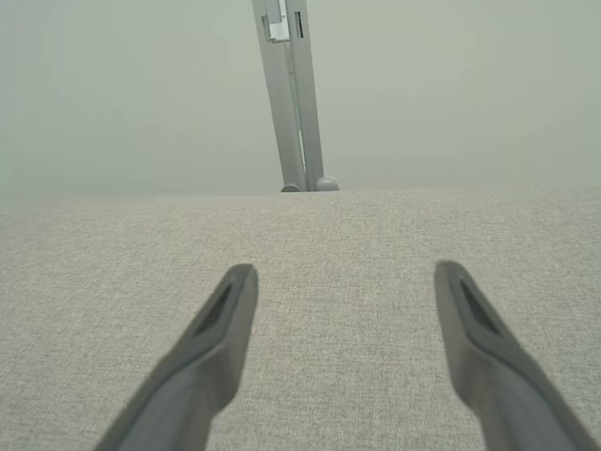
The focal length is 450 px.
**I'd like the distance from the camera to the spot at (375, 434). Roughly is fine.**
21 centimetres.

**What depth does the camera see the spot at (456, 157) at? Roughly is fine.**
71 centimetres.

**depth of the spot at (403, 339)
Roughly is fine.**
25 centimetres.

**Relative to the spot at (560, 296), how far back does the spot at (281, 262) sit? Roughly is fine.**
7 centimetres.

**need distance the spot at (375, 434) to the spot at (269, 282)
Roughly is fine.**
13 centimetres.

